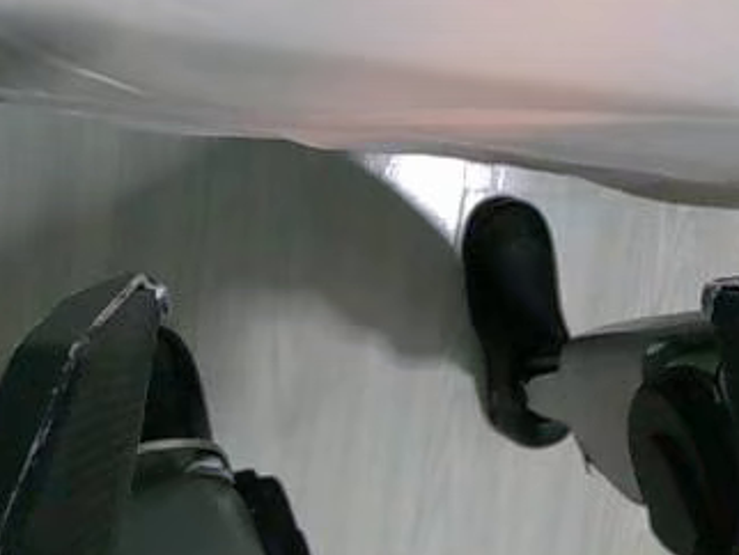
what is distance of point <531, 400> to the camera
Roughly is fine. ~688 mm
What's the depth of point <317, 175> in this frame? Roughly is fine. ~677 mm
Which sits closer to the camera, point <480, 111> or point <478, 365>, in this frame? Point <480, 111>
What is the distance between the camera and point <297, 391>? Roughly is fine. ~699 mm
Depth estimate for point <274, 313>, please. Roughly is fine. ~687 mm
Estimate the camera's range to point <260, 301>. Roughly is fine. ~683 mm
